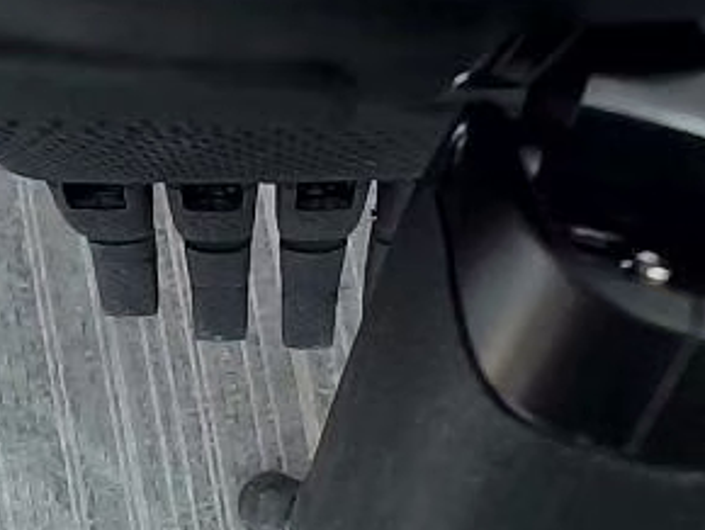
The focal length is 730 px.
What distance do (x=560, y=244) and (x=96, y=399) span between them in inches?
22.43

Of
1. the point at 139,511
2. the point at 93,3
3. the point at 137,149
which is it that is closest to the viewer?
the point at 93,3

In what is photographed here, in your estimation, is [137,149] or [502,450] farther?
[137,149]

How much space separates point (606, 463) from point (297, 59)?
4.2cm

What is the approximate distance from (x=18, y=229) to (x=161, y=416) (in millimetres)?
192

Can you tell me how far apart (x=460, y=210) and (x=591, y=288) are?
13 mm

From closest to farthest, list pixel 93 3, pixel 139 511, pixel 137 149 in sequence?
1. pixel 93 3
2. pixel 137 149
3. pixel 139 511

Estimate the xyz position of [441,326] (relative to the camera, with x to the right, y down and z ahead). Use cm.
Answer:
(0.7, 0.5, 6.4)

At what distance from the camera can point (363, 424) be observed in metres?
0.074

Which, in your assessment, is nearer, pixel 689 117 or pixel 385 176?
pixel 689 117

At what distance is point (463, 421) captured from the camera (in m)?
0.063

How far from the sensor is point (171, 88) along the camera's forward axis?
0.223 feet

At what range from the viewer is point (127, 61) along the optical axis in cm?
6.3

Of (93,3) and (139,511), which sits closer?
(93,3)

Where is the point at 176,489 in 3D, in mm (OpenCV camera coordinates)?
(-142, 181, 573)

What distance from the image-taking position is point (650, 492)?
0.062 meters

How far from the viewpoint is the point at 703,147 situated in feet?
0.192

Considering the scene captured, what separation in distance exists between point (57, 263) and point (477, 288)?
0.575 metres

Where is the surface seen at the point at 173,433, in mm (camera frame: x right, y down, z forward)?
(-145, 137, 578)

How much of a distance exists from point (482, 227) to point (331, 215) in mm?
63

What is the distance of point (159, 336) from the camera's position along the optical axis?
58.5cm

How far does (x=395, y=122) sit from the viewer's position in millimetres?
77

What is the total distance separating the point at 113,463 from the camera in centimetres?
56.9
